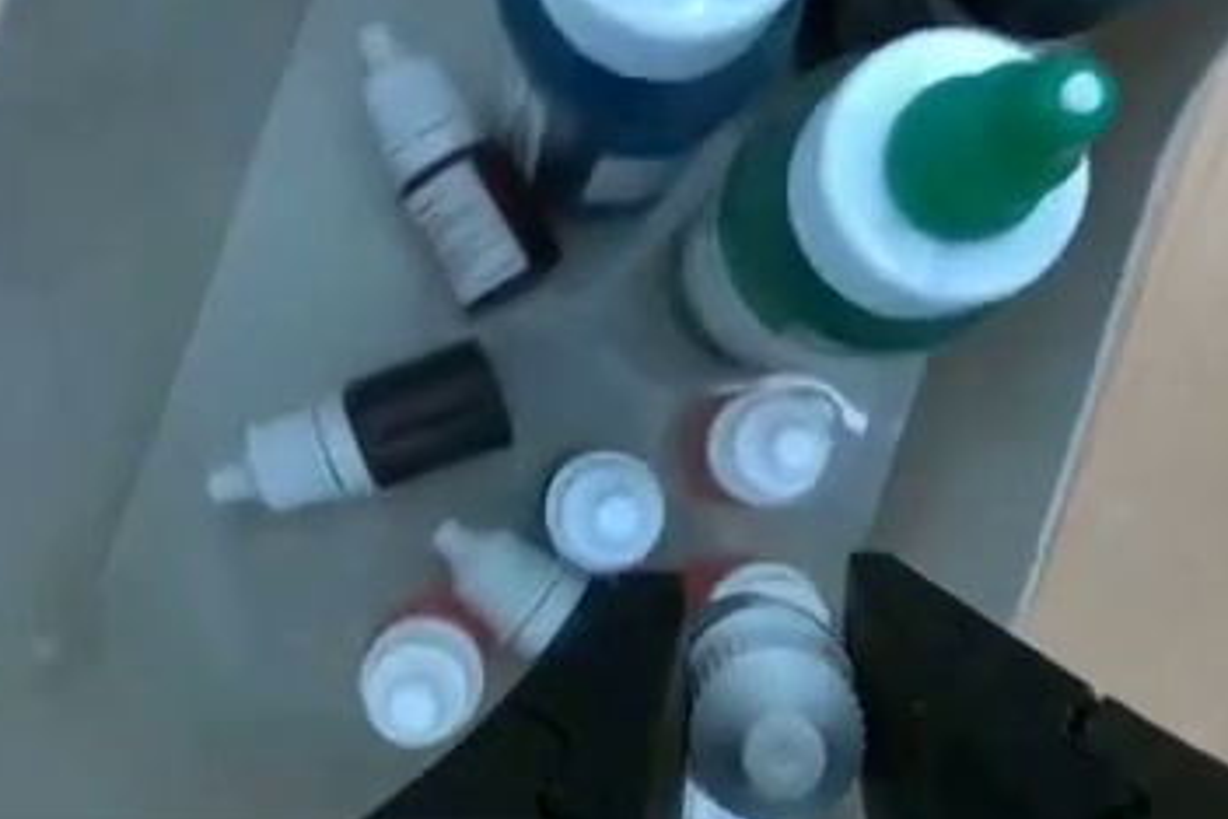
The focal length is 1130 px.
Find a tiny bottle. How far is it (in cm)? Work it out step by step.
Pixel: (603, 491)
Opposite edges: (544, 512), (666, 512)
Size in the image = 666 - 544 = 122 px
Physical size ≈ 1.8 cm
Depth = focal length * physical size / size in the image = 1130 * 1.8 / 122 = 16.7 cm
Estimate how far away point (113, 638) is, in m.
0.190
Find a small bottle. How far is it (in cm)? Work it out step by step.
Pixel: (411, 421)
Opposite edges: (208, 491), (498, 389)
Size in the image = sqrt((498 - 208)^2 + (491 - 389)^2) = 307 px
Physical size ≈ 5.0 cm
Depth = focal length * physical size / size in the image = 1130 * 5.0 / 307 = 18.4 cm
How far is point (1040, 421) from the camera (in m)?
0.159
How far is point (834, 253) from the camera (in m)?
0.113
